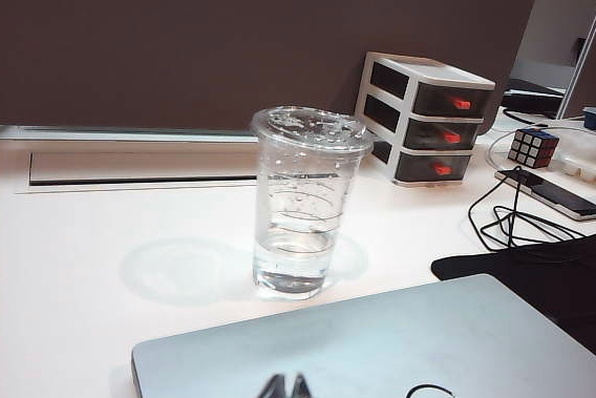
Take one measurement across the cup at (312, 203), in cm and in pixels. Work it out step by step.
Physical size: about 15.7 cm
Endpoints: (311, 108), (313, 294)
Apparent size = sqrt((313 - 311)^2 + (294 - 108)^2) = 186 px
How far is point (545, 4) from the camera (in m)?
1.198
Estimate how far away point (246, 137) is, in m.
0.753
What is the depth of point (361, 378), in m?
0.305
